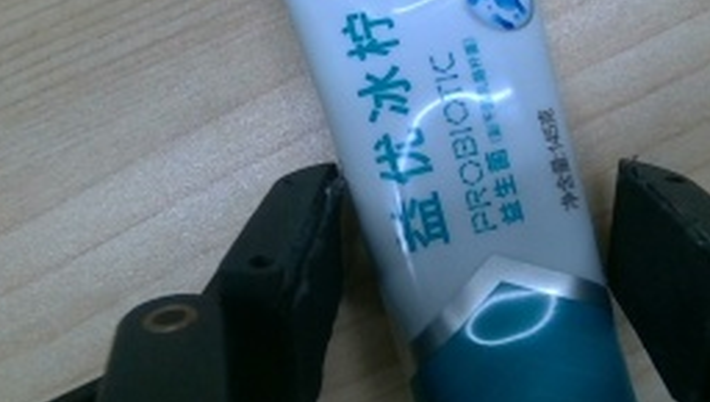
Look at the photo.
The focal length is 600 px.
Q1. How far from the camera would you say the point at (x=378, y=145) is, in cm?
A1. The point at (x=378, y=145) sits 9.2 cm from the camera.

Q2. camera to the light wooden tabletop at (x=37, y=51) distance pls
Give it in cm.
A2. The depth of the light wooden tabletop at (x=37, y=51) is 11.7 cm.

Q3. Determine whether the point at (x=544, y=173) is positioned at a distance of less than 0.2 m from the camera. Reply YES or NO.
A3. YES

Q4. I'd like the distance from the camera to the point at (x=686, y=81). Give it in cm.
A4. The point at (x=686, y=81) appears at a camera distance of 10.3 cm.

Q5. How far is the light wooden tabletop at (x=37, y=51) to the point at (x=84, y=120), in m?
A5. Measured in 3D, the distance from the light wooden tabletop at (x=37, y=51) to the point at (x=84, y=120) is 0.016 m.

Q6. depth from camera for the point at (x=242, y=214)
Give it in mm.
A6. The z-distance from the camera to the point at (x=242, y=214) is 114 mm.

